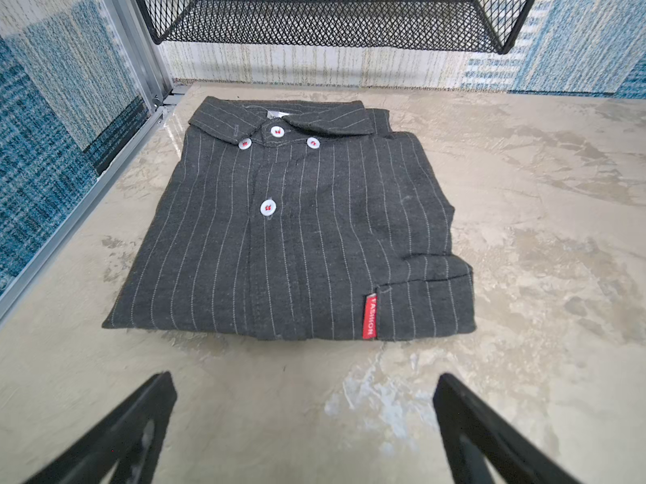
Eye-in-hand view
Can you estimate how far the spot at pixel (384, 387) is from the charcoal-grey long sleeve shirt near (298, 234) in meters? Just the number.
0.098

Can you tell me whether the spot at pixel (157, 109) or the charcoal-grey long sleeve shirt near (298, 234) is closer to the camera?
charcoal-grey long sleeve shirt near (298, 234)

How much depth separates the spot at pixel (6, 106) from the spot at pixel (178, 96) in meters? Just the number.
0.151

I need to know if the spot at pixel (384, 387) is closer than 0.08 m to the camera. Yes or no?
No.

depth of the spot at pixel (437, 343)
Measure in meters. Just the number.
0.177

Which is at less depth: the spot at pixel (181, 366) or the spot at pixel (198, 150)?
spot at pixel (181, 366)

